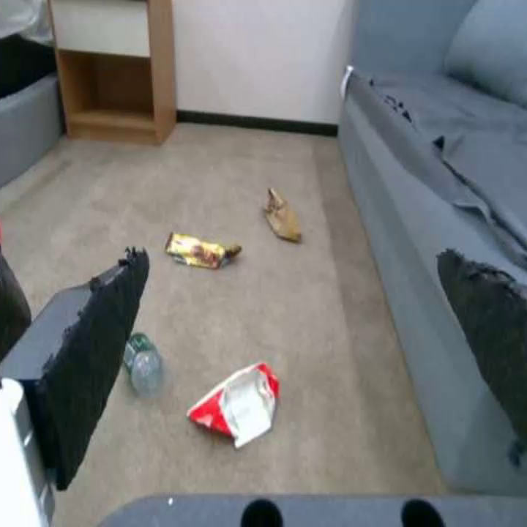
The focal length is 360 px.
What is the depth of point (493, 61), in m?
1.151
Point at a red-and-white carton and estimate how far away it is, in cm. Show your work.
Pixel: (237, 408)
Endpoints: (212, 429), (279, 381)
Apparent size = √((279 - 212)² + (429 - 381)²) = 82 px
Actual size ≈ 13.8 cm
Distance = focal length × actual size / apparent size = 360 × 13.8 / 82 = 60.6 cm
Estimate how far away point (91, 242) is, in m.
0.974
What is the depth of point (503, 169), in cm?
61.0
